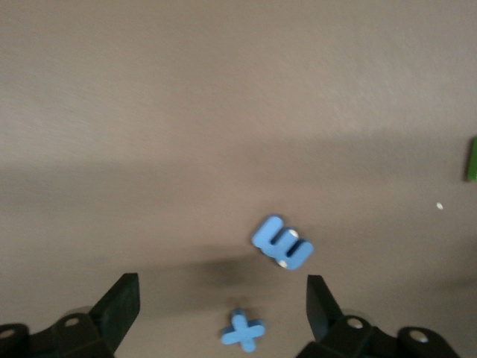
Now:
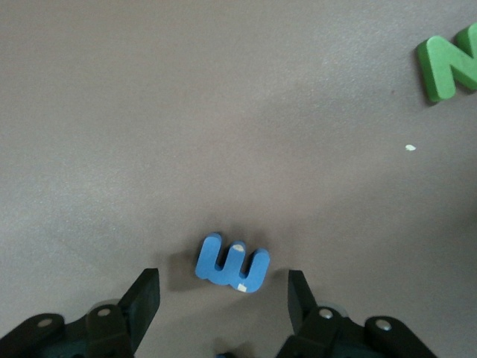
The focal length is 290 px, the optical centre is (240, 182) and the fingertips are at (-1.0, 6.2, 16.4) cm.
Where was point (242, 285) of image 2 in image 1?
[284, 262]
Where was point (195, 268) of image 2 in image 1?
[253, 236]
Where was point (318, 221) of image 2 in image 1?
[355, 234]
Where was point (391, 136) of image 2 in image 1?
[427, 194]
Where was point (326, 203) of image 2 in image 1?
[366, 224]
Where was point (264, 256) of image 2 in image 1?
[309, 245]
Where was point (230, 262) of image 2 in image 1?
[282, 242]
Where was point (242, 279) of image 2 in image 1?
[286, 257]
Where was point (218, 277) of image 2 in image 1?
[268, 249]
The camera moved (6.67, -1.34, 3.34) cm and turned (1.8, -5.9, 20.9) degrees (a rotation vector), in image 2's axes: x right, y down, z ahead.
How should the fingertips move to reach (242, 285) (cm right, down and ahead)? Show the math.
Same point in image 1: (284, 262)
Lens distortion: small
Without the rotation = (284, 262) rotated by (-1.8, 5.9, -20.9) degrees = (344, 247)
Disparity in x = 344 - 242 = 102 px
Pixels from centre = 344 - 240 = 104 px
Depth = (focal length · move right - pixels from centre · move ahead) / disparity = (290 · 6.67 - 104 · 3.34) / 102 = (1934.3 - 347.36) / 102 = 1586.94 / 102 = 15.6 cm
Right of the camera = (x - centre x) · depth / focal length = (242 - 240) · 15.6 / 290 = 0.1 cm
Down from the camera = (y - centre y) · depth / focal length = (285 - 182) · 15.6 / 290 = 5.5 cm
From the fingertips = (right, down, depth) - fingertips = (0.1, 5.5, 15.6) - (-1.0, 6.2, 16.4) = (1.1, -0.7, -0.8) cm
Between the fingers? yes
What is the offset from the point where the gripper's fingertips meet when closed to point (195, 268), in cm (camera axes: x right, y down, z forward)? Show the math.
Same point in image 1: (253, 236)
Lens distortion: small
Without the rotation = (253, 236) rotated by (-1.8, 5.9, -20.9) degrees = (303, 232)
Disparity in x = 303 - 195 = 108 px
Pixels from centre = 303 - 240 = 63 px
Depth = (focal length · move right - pixels from centre · move ahead) / disparity = (290 · 6.67 - 63 · 3.34) / 108 = (1934.3 - 210.42) / 108 = 1723.88 / 108 = 16.0 cm
Right of the camera = (x - centre x) · depth / focal length = (195 - 240) · 16.0 / 290 = -2.5 cm
Down from the camera = (y - centre y) · depth / focal length = (268 - 182) · 16.0 / 290 = 4.7 cm
From the fingertips = (right, down, depth) - fingertips = (-2.5, 4.7, 16.0) - (-1.0, 6.2, 16.4) = (-1.5, -1.5, -0.4) cm
Between the fingers? maybe
